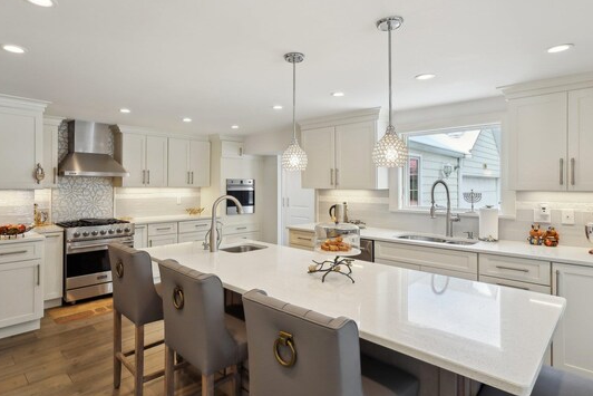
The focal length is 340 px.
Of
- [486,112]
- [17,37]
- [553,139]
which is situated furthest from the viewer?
[486,112]

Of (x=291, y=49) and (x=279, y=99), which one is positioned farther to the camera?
(x=279, y=99)

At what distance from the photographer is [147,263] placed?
2.07m

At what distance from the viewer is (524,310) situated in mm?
1538

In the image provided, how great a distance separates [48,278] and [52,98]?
205cm

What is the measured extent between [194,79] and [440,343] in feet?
8.33

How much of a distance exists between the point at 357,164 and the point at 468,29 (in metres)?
2.17

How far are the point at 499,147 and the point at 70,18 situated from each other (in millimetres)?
3718

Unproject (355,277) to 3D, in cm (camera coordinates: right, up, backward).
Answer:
(34, -46, -204)

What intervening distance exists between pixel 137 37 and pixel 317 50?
112cm

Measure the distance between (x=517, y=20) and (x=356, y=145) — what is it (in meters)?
2.26

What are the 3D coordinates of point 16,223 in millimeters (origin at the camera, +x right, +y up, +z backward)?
(-3211, -292, -3712)

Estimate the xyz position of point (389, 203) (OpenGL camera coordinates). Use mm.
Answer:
(1091, -62, -4151)

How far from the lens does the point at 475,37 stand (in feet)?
6.91

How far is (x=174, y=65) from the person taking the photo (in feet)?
8.02

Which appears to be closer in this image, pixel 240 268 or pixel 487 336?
pixel 487 336

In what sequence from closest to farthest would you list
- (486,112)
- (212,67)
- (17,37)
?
(17,37), (212,67), (486,112)

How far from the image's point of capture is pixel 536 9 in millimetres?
1787

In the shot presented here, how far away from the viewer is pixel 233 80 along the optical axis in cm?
284

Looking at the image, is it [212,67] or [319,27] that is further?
[212,67]

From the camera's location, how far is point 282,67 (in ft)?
8.34

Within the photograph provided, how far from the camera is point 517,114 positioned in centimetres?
312

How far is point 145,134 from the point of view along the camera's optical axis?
498 centimetres
